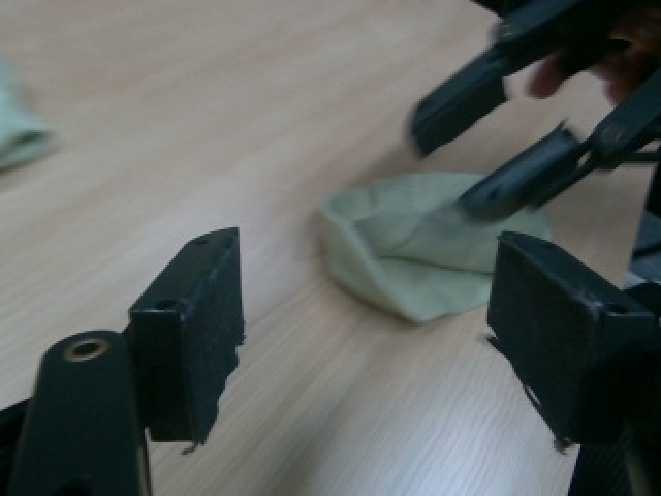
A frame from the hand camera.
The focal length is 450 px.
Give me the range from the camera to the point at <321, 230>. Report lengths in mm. 196 mm
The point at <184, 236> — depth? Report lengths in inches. 7.0 in
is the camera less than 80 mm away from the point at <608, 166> no
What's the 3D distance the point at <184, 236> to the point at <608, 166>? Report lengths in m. 0.149 m
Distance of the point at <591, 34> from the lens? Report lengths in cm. 16.7 cm
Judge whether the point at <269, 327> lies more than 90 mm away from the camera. yes
